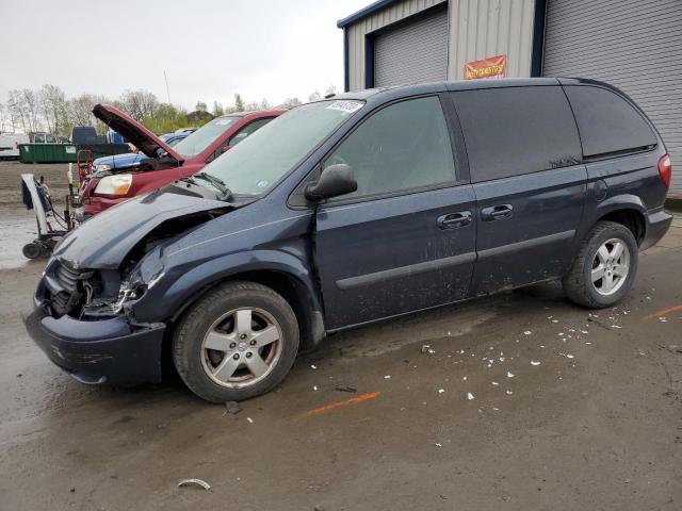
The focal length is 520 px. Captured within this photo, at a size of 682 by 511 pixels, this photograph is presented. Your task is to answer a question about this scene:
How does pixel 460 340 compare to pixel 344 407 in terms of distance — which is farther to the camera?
pixel 460 340

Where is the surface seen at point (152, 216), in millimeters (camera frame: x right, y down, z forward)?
(-1091, -226, 3000)

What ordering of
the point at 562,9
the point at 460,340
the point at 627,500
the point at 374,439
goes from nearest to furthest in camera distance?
the point at 627,500, the point at 374,439, the point at 460,340, the point at 562,9

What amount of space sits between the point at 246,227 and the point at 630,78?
920 centimetres

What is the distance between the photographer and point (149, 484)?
2320mm

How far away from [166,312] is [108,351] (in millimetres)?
347

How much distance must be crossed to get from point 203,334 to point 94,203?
3.65 meters

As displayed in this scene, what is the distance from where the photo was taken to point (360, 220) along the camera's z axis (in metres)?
3.08

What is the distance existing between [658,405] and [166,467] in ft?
8.51

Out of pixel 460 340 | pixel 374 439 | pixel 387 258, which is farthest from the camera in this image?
pixel 460 340

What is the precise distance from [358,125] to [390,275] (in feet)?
3.13

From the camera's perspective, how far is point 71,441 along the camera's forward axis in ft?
8.77

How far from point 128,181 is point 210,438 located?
382cm

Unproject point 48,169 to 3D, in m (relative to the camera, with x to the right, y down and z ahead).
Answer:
(-14.47, -4.24, 25.59)

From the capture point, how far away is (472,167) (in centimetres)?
345

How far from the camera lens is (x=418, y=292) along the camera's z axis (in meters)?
3.37

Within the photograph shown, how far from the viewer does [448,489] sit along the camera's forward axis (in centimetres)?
223

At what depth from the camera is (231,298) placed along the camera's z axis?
2.83m

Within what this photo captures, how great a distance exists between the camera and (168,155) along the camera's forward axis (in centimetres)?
612

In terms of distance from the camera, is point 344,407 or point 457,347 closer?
point 344,407

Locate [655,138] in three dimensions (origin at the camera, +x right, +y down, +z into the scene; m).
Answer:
(2.59, -0.96, 4.25)

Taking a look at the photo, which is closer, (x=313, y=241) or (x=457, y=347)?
(x=313, y=241)

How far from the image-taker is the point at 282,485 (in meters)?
2.29
